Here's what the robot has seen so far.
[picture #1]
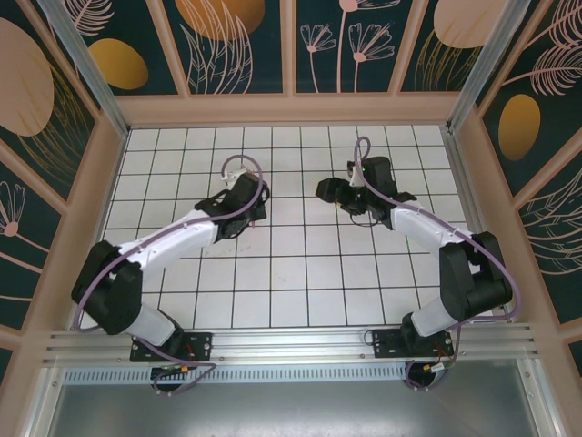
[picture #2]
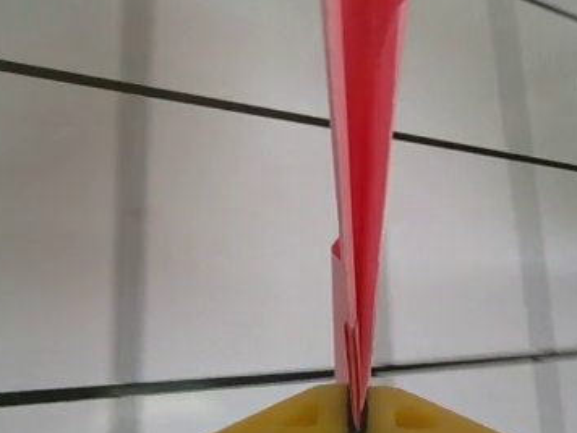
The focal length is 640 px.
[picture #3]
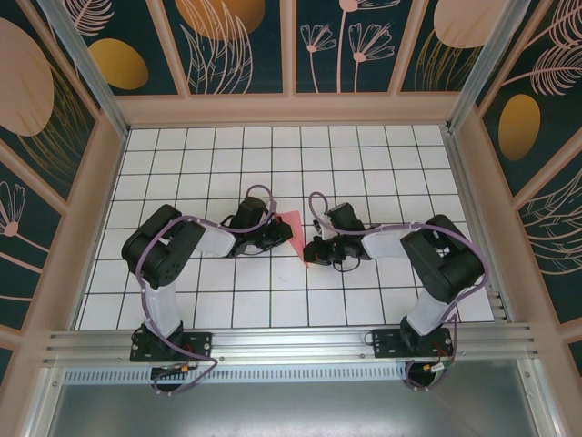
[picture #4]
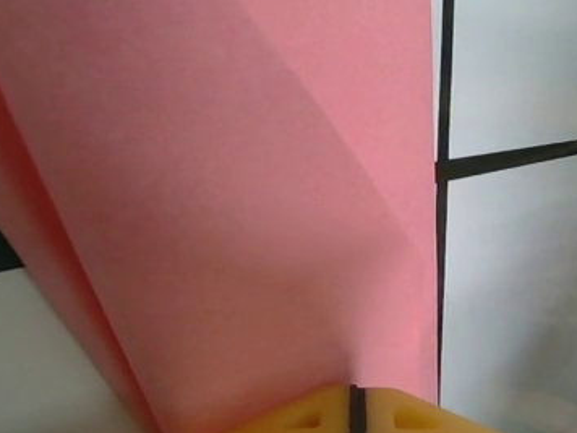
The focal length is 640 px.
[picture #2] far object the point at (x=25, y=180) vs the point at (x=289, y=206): the point at (x=289, y=206)
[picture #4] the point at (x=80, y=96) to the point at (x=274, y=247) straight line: 3 cm
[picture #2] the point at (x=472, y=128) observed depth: 31 cm
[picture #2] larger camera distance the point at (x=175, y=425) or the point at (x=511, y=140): the point at (x=511, y=140)
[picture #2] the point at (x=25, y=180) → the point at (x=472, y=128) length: 20 cm
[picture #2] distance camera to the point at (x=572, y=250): 33 cm
